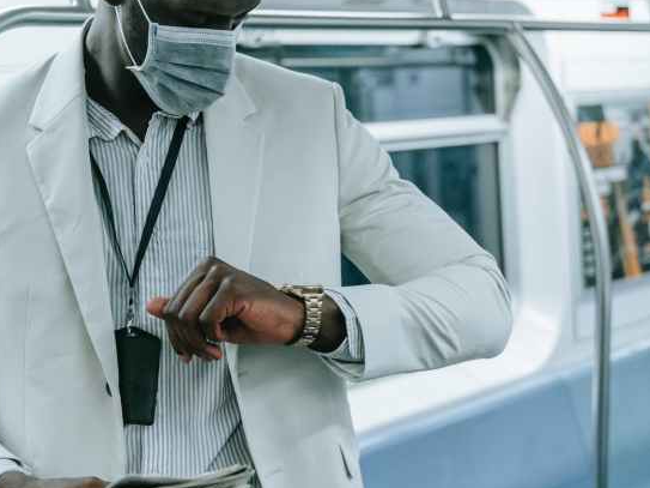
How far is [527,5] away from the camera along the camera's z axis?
4.73m

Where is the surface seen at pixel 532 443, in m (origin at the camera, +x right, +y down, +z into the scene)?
(0.91, 0.87, 4.45)

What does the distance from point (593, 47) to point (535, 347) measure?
157 cm

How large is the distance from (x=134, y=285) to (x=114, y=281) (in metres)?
0.03

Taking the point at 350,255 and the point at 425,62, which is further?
the point at 425,62

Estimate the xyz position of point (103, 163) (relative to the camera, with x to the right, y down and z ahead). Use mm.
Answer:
(-307, -111, 1352)

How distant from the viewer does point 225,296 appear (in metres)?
1.17

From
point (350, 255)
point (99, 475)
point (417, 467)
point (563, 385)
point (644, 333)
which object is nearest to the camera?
point (99, 475)

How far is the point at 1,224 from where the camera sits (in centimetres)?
126

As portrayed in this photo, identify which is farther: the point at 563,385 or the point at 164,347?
the point at 563,385

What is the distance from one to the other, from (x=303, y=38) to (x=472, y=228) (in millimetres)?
1574

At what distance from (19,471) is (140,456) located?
0.17 meters

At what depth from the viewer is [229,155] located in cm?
134

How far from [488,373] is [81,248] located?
3.86 meters

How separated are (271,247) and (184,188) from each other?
14 centimetres

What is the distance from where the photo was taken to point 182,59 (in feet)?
4.23

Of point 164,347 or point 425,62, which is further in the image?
point 425,62

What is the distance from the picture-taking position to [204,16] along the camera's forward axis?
1300 millimetres

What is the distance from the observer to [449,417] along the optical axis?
404cm

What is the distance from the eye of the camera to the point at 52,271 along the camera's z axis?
1.28 meters

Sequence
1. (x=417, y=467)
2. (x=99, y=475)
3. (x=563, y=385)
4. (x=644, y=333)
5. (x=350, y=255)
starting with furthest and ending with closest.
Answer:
(x=644, y=333) > (x=563, y=385) > (x=417, y=467) > (x=350, y=255) > (x=99, y=475)

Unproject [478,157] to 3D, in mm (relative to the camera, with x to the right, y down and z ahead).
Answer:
(748, -422, 4859)

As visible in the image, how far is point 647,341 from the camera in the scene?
5.19 meters
